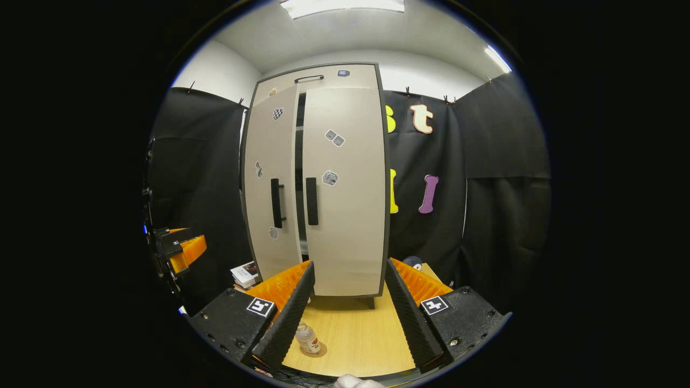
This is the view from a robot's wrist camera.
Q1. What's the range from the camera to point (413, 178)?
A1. The camera is 0.967 m from point (413, 178).

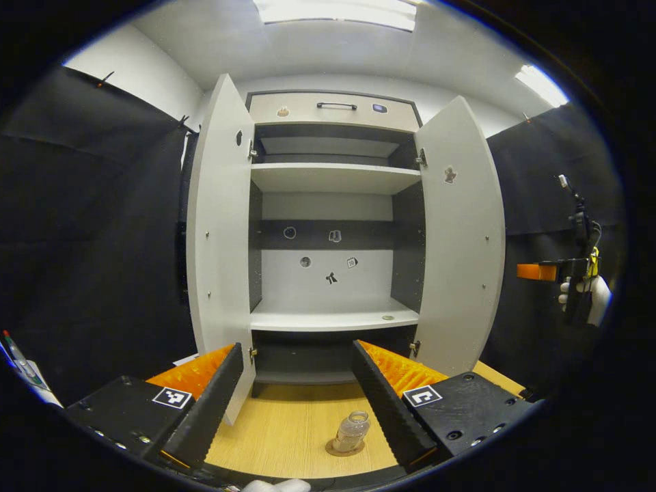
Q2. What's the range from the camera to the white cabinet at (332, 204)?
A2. The camera is 0.764 m from the white cabinet at (332, 204).

